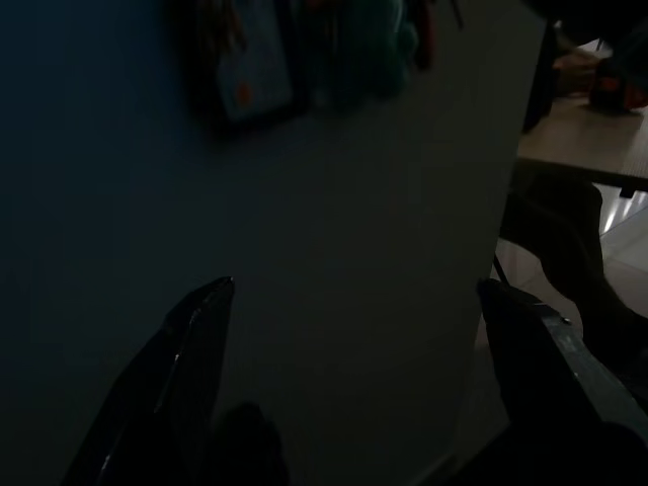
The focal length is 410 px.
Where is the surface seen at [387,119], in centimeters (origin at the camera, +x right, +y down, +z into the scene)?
(5.2, -10.7, 36.4)

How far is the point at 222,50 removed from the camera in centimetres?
23.3

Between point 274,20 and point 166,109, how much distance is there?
85 mm

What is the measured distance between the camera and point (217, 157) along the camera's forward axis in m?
0.281

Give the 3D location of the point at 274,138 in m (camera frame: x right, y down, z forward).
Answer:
(-0.039, -0.076, 0.303)

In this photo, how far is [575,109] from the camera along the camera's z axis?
91.4 cm

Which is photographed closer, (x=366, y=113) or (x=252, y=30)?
(x=252, y=30)

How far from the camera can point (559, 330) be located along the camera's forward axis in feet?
0.259

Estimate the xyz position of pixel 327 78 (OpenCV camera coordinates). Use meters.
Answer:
(0.000, -0.116, 0.293)

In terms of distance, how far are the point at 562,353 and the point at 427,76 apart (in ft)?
1.143

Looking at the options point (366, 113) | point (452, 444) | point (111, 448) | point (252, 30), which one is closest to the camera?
point (111, 448)

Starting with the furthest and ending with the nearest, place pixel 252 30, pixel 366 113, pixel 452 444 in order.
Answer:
pixel 452 444
pixel 366 113
pixel 252 30

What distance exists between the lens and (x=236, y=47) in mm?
238

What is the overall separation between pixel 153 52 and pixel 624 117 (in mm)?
962

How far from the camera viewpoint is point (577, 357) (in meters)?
0.073

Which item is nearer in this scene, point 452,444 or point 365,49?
point 365,49

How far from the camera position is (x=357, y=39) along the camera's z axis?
0.912ft

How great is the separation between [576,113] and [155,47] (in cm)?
93.5

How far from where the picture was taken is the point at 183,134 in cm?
26.1

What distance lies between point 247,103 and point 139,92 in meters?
0.062

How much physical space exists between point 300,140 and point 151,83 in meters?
0.114

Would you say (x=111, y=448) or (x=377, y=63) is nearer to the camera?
(x=111, y=448)

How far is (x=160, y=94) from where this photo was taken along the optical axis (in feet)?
0.801
